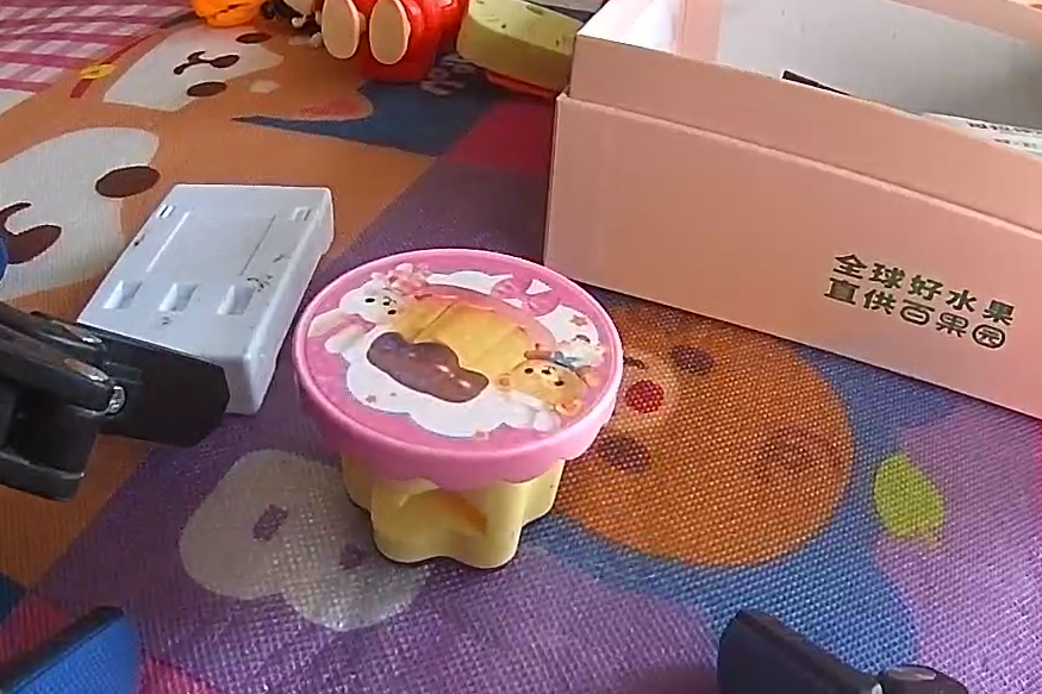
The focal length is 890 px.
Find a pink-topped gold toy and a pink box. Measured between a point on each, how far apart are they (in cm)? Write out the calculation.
Pink-topped gold toy: at (457, 374), depth ≈ 13.2 cm
Pink box: at (755, 164), depth ≈ 19.0 cm
Gap in the image plane ≈ 8.8 cm
Depth gap = 19.0 - 13.2 = 5.8 cm
Distance = √(gap in the image plane² + depth gap²) = √(8.8² + 5.8²) = 10.5 cm
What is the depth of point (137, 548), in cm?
17.1
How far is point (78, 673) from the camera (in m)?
0.107
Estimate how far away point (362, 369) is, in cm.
13.4
